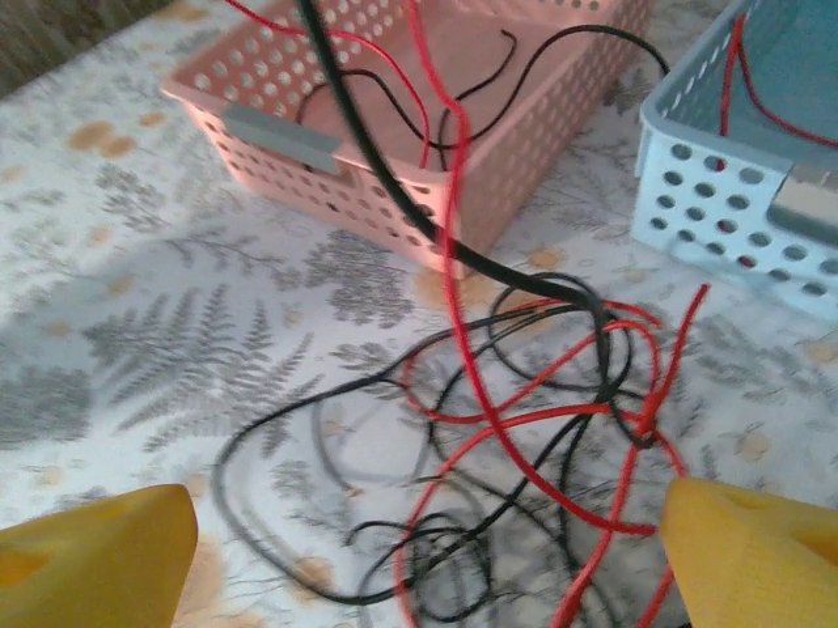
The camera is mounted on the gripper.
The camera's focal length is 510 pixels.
Dragging the blue basket @ (705, 215) to the right in the image: away from the centre or toward the centre?
Options: away from the centre | toward the centre
=> away from the centre
Would pulling the pink basket @ (252, 79) to the right bring it closer to the centre of the photo?
Options: no | yes
=> yes
